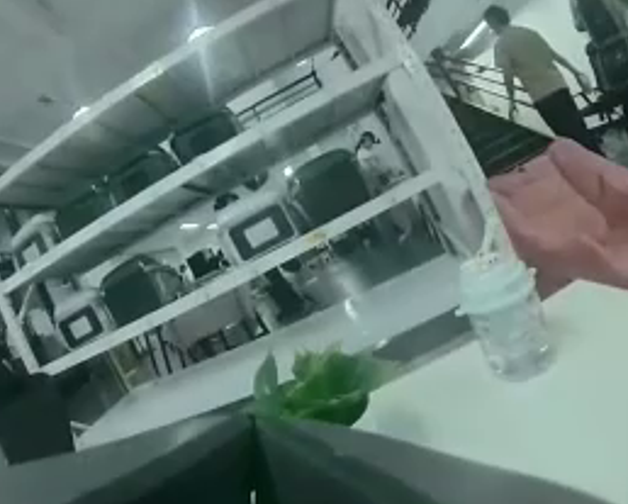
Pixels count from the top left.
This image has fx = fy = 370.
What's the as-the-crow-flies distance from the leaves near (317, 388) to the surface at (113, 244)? approx. 1.51 m
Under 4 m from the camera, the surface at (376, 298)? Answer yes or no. yes
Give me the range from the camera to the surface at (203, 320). approx. 2.75 m
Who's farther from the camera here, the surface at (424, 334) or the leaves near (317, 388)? the surface at (424, 334)
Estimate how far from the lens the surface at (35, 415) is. approx. 0.62 m
